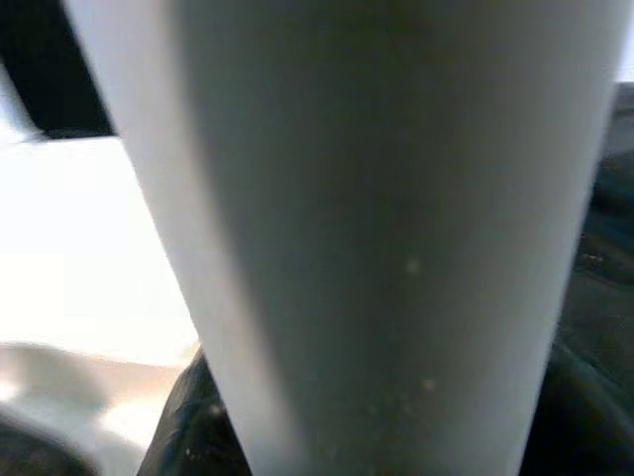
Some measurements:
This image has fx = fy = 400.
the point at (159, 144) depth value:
50mm
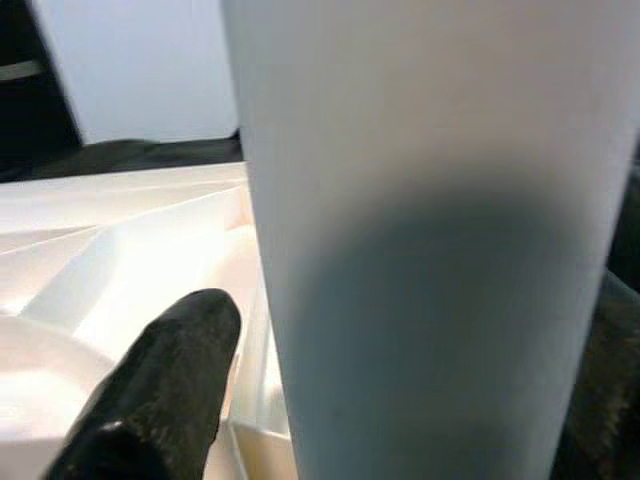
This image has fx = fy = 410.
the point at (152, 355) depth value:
62mm
